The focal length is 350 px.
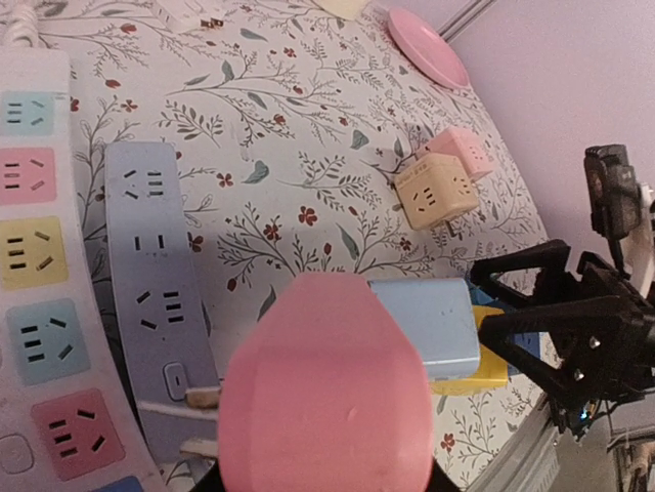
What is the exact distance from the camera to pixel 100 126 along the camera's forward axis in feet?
0.64

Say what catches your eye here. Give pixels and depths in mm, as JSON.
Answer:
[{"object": "pink cube", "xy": [461, 152], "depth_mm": 343}, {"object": "plug", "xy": [425, 323], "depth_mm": 127}, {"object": "strip", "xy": [156, 333], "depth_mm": 149}]

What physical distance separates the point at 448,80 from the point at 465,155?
245 mm

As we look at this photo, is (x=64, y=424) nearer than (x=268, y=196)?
Yes

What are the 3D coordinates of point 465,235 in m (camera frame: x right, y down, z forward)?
(0.165, -0.007, 0.388)

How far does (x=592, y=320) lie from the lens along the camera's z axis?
13.4 centimetres

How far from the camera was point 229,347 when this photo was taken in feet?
0.64

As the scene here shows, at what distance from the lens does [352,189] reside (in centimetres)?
30.6

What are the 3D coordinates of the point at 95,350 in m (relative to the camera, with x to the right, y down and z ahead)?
(-0.102, 0.048, 0.127)

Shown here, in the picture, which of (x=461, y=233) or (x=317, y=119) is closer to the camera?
(x=317, y=119)

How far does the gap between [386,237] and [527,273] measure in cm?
29.6

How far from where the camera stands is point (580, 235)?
576 mm

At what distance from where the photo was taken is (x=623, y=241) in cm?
15.9

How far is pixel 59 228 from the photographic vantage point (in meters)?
0.14

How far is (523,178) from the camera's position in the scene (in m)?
0.66

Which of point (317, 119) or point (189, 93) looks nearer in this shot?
point (189, 93)

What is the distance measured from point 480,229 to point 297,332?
411mm

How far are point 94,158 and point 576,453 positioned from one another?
70.0 centimetres
